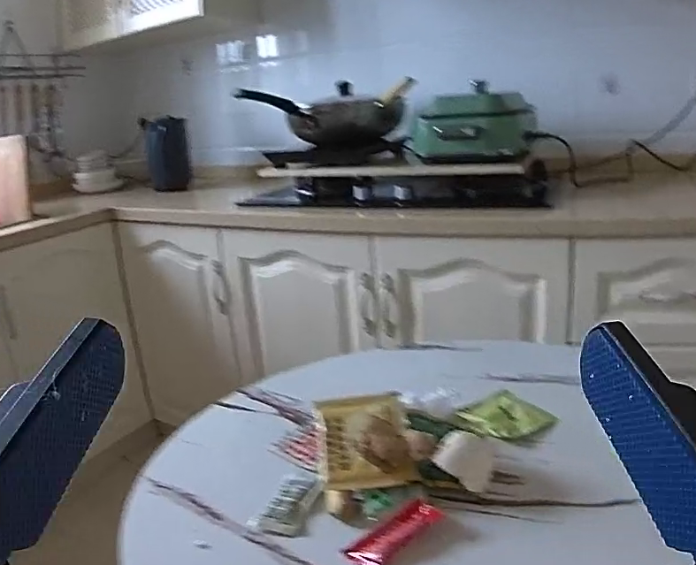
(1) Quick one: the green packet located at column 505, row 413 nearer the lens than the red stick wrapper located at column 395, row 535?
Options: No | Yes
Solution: No
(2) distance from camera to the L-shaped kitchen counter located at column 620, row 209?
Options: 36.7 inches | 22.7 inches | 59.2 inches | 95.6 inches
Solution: 36.7 inches
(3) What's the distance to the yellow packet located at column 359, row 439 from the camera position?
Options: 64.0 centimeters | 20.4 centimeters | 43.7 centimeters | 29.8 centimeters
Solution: 43.7 centimeters
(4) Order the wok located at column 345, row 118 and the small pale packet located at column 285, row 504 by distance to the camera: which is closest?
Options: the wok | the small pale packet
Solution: the small pale packet
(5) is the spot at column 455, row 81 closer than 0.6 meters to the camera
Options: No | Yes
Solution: No
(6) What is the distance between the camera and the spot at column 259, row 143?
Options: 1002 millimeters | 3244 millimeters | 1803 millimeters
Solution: 1803 millimeters
